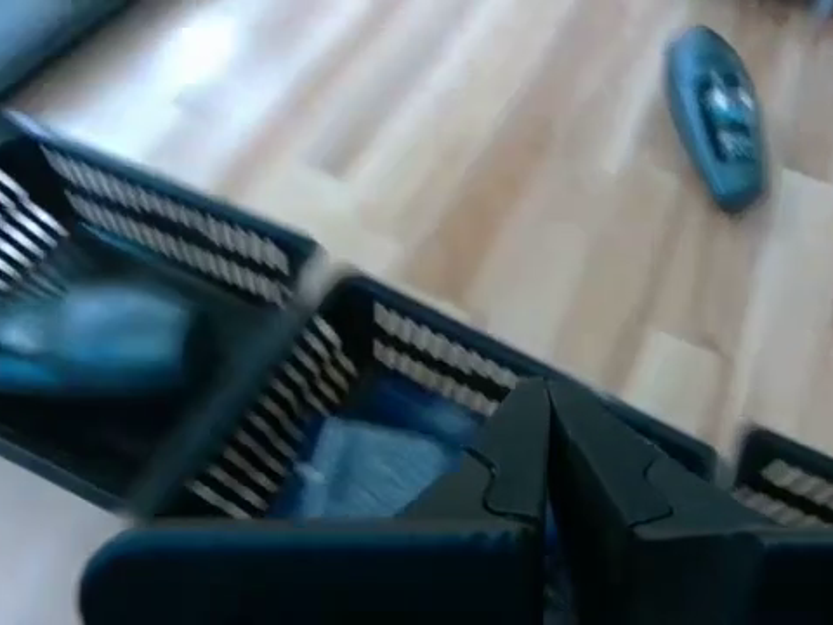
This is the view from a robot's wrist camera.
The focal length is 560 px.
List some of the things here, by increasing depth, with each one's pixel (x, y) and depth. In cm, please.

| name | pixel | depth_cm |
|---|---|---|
| light blue cloth | [356, 467] | 19.9 |
| black plastic basket | [361, 330] | 22.8 |

